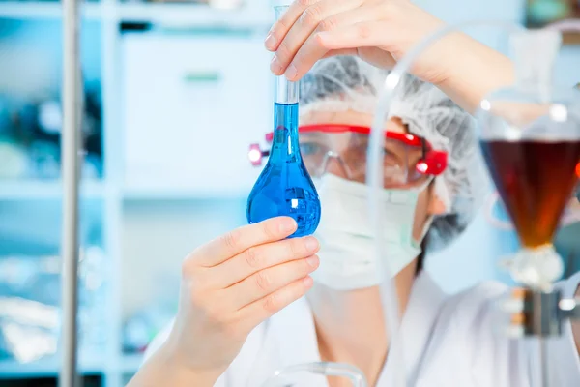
1. Can u tell how long the glass flask near x=285, y=168 is
A rough figure will do.
7 inches
2. Give your best guess for how wide the white container on shelf near x=193, y=112 is. A rough figure will do.
11 inches
3. which is nearer, the glass flask near x=285, y=168 or the white face mask
the glass flask
4. How far from the camera would you say the white container on shelf near x=193, y=112 is? A rough figure will do.
74 inches
